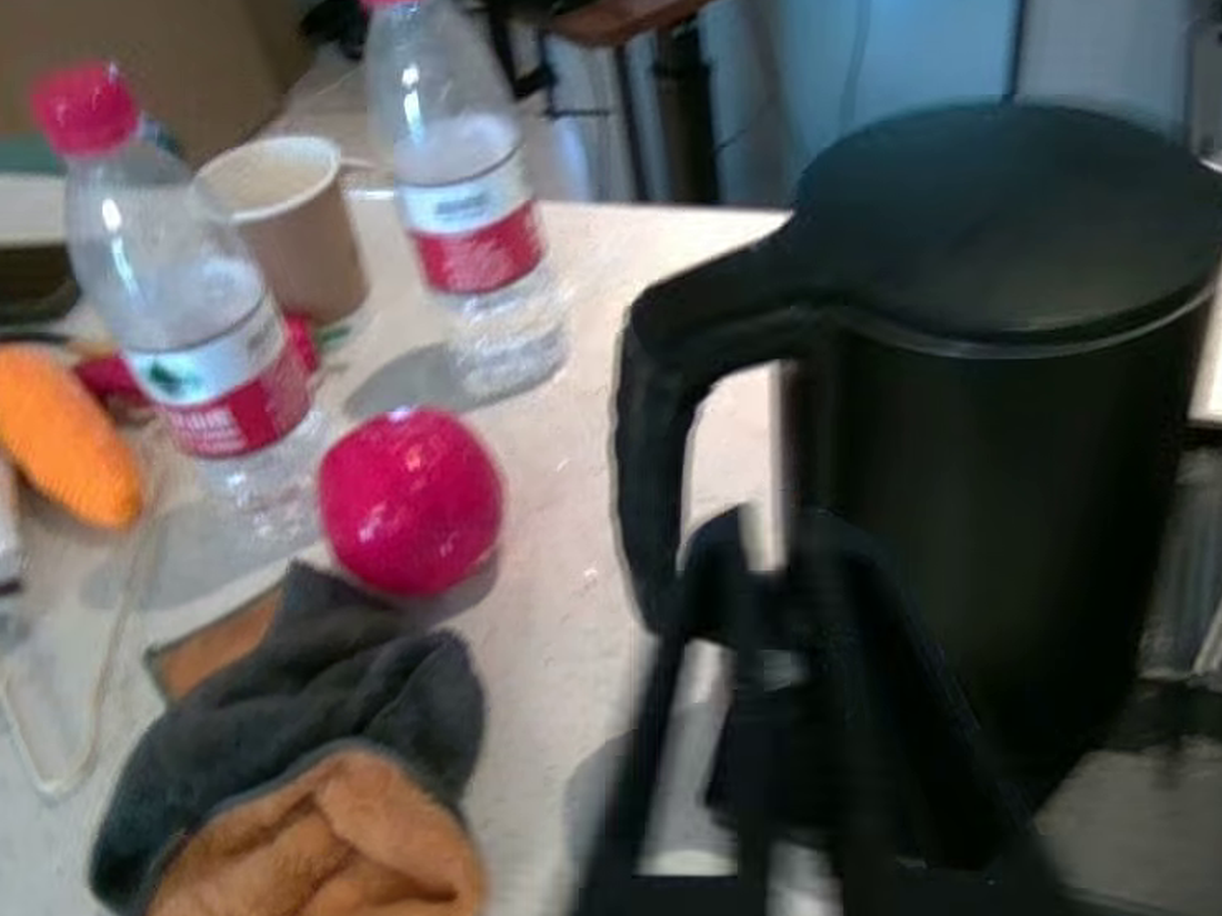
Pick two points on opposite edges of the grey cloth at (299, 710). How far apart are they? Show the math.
Real span ~ 12.5 cm
Edge pixels: (124, 767), (468, 656)
Span in pixels = sqrt((468 - 124)**2 + (767 - 656)**2) = 361 px
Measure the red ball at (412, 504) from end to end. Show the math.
Real span ~ 7.5 cm
Edge pixels: (370, 421), (453, 585)
Span in pixels = sqrt((453 - 370)**2 + (585 - 421)**2) = 184 px
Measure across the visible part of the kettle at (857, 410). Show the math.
Real span ~ 16.2 cm
Edge pixels: (618, 358), (1174, 479)
Span in pixels = sqrt((1174 - 618)**2 + (479 - 358)**2) = 569 px
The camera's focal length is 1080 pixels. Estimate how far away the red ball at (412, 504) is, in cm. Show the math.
Depth = focal length * real span / span in pixels = 1080 * 7.5 / 184 = 44.0 cm
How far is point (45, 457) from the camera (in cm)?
51.6
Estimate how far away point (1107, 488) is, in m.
0.296
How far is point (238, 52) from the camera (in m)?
2.623
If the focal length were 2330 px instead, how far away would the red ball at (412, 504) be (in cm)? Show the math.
Depth = focal length * real span / span in pixels = 2330 * 7.5 / 184 = 95.0 cm
